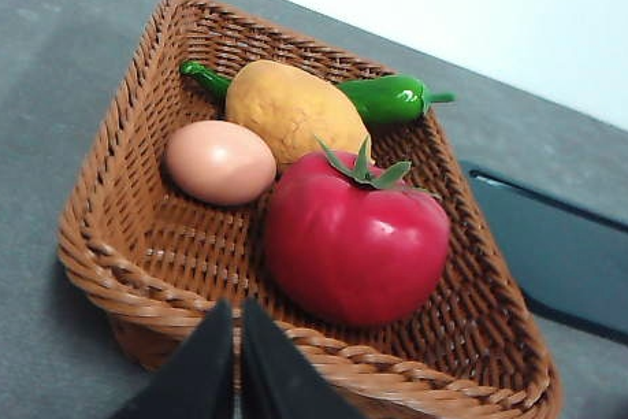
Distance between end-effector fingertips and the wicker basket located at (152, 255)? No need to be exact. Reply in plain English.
I estimate 167 millimeters.
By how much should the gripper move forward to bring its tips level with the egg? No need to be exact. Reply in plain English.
I'd say 184 millimeters.
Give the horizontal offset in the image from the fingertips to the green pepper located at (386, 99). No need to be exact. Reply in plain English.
Estimate: 95 millimeters to the right.
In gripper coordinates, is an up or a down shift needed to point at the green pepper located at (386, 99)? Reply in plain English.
The gripper should go down.
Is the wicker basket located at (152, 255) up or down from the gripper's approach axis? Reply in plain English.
Move the gripper down.
